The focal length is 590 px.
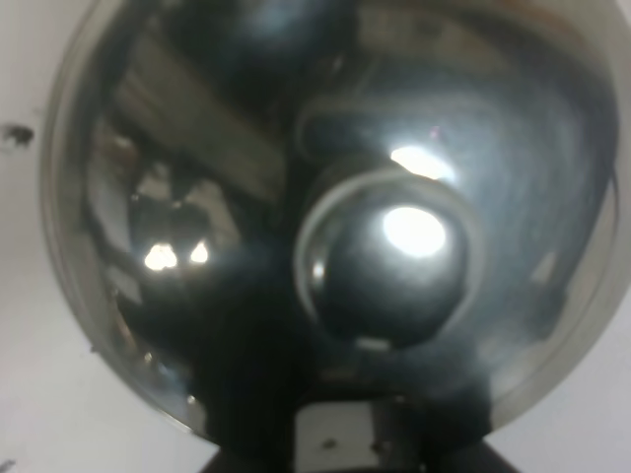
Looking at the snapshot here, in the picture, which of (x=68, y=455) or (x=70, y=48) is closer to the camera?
(x=70, y=48)

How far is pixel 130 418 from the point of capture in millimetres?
320

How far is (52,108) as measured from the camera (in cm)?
16.5

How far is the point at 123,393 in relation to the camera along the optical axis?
0.979 feet

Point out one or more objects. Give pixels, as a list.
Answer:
- shiny steel teapot [395,255]

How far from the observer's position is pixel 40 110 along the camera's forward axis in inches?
6.64

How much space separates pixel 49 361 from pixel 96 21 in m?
0.150

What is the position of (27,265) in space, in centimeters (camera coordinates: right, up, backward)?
(-9.8, -0.9, -20.5)

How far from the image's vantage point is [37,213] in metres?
0.191

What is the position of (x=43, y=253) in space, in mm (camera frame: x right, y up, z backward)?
(-92, -5, -204)

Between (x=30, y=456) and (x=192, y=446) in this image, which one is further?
(x=192, y=446)

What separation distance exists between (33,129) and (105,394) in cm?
16.0

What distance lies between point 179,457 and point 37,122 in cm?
28.7

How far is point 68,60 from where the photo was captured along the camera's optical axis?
15.9cm

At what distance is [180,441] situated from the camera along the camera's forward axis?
37.9 centimetres

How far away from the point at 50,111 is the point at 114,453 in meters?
0.235

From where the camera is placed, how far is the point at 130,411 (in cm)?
31.5
